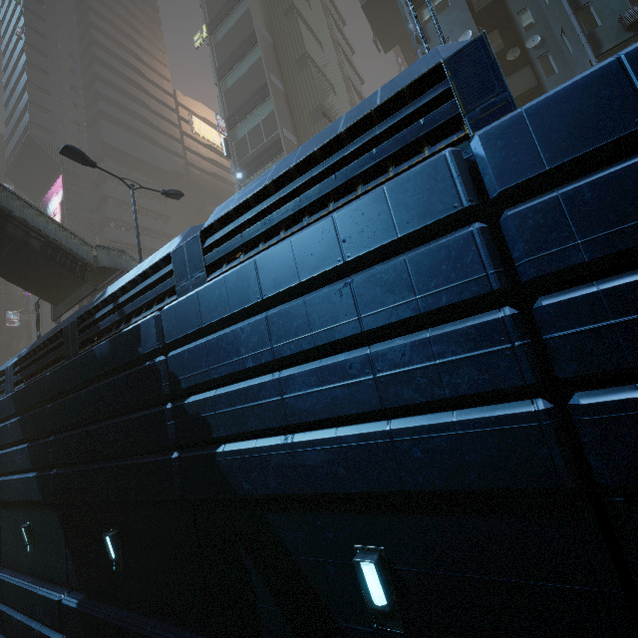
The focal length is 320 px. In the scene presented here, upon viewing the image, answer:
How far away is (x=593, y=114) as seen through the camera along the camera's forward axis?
285cm

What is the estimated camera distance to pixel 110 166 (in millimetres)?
41094

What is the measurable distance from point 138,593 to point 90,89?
59.8 metres

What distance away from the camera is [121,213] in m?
40.4

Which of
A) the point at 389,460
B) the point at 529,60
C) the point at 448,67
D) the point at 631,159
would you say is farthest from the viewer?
the point at 529,60

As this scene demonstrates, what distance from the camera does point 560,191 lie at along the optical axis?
9.73 feet

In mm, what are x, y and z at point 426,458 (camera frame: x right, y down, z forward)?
(1174, 1524, 3496)

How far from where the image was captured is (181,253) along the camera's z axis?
22.5ft

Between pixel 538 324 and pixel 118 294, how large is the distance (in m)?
9.14

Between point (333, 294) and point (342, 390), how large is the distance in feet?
4.11

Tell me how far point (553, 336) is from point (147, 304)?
7935mm

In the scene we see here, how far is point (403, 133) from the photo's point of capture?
14.0 feet

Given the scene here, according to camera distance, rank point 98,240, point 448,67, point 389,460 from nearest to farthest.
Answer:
point 389,460 < point 448,67 < point 98,240

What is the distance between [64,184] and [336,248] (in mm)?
48884

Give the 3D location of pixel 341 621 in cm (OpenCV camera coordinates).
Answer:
(29, 397, 418)

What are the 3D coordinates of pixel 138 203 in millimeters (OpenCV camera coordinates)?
(-24283, -15453, 42812)

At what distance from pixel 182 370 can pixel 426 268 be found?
467 cm

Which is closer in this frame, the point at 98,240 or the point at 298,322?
the point at 298,322

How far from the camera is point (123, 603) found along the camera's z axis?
7.34 metres

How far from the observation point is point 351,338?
4.10 m

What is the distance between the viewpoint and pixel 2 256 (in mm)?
15367

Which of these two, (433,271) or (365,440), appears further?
(365,440)

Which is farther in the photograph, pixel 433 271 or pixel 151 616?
pixel 151 616
